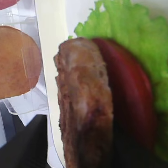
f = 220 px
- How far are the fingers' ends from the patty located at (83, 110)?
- about 3.4 cm
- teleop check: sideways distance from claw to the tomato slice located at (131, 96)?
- 2.5 cm right
